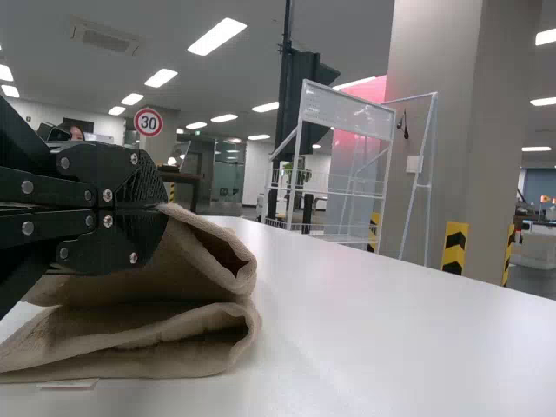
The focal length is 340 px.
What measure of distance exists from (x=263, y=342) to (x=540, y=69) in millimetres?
5498

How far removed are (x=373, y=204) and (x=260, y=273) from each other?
2.299m

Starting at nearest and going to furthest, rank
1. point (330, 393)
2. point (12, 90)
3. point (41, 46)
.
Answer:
point (330, 393), point (41, 46), point (12, 90)

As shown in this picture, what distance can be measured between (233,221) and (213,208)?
20.593 ft

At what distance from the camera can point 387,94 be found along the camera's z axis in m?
2.581

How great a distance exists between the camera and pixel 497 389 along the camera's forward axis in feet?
0.723

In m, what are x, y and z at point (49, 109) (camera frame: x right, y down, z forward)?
(-4.485, -1.866, 6.525)

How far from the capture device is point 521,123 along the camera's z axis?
2.459 meters

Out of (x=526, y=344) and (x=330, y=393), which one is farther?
(x=526, y=344)

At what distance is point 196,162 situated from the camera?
702.2cm

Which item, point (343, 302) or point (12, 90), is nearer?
point (343, 302)

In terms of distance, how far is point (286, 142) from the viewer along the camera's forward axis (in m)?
1.758

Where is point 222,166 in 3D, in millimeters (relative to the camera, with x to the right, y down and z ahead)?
(-1248, -849, 7237)

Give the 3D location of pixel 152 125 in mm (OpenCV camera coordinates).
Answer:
(-2067, -1296, 5444)

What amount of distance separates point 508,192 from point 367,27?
2.281 metres

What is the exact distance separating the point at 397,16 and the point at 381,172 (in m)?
1.162

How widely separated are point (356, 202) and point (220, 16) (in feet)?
8.271

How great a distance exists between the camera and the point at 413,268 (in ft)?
1.885

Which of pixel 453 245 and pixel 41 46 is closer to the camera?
pixel 453 245

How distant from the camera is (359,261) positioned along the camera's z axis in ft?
2.009

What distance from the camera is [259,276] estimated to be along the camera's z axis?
0.458 meters

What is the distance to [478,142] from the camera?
213.0cm

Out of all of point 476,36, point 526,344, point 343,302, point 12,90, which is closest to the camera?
point 526,344
